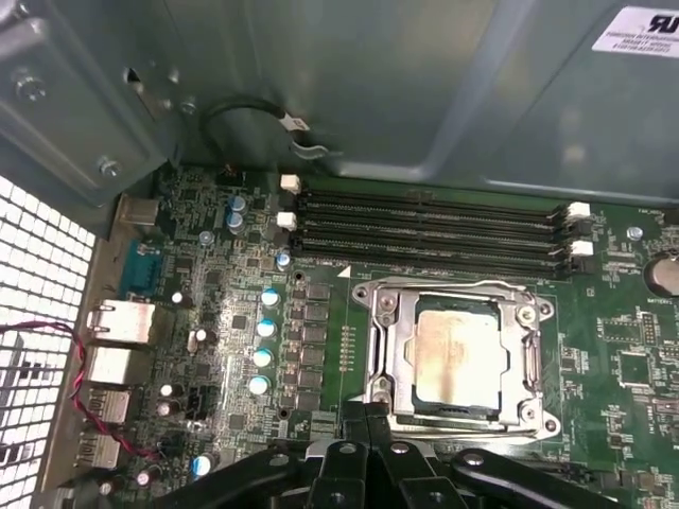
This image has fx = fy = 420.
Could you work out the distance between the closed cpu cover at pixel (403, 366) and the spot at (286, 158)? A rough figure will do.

~12 centimetres

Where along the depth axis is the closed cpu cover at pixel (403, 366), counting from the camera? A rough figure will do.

~20 centimetres

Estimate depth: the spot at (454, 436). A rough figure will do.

~19 centimetres

